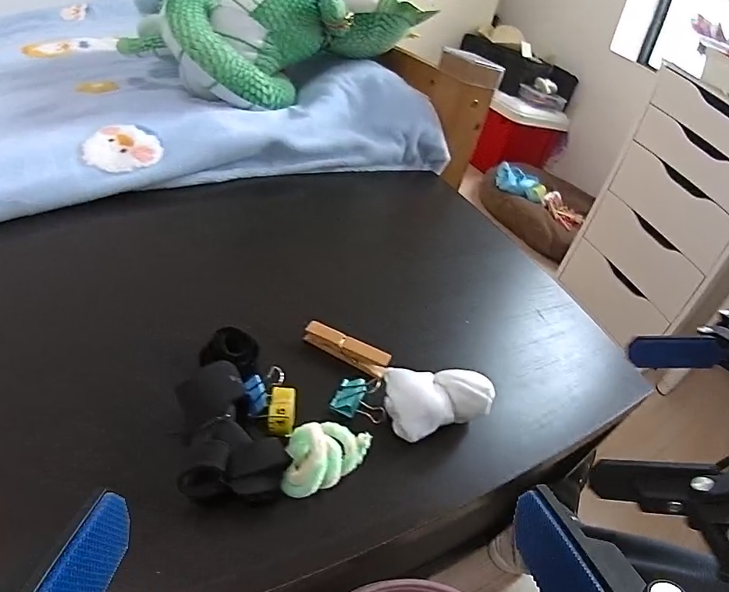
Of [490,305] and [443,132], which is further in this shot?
[443,132]

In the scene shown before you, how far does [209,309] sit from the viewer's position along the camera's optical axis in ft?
1.099

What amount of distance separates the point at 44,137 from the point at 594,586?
552mm

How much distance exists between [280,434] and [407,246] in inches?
9.89

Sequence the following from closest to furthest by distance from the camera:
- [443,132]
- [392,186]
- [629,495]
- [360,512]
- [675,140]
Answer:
[629,495] < [360,512] < [392,186] < [443,132] < [675,140]

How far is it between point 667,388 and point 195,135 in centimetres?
116.9

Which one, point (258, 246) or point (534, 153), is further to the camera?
point (534, 153)

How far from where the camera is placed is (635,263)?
102.9cm

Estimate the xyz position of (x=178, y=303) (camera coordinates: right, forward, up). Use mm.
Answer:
(-135, 331, -3)

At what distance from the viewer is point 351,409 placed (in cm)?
29.0

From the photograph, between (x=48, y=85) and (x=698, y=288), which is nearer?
(x=48, y=85)

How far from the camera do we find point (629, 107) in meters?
1.469

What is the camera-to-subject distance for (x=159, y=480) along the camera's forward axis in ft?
0.744

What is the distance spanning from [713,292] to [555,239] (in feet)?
1.666

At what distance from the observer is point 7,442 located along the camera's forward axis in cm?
21.2

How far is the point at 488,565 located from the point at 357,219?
526 mm

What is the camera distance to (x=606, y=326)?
1.131m

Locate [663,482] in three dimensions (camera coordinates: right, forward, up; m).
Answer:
(0.113, 0.143, -0.064)

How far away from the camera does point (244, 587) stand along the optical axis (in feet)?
0.643

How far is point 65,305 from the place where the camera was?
30.3 cm

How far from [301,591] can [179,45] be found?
0.537 m

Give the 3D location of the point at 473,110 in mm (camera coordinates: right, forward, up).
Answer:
(146, 594, 248)

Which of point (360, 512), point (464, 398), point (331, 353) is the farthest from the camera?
point (331, 353)
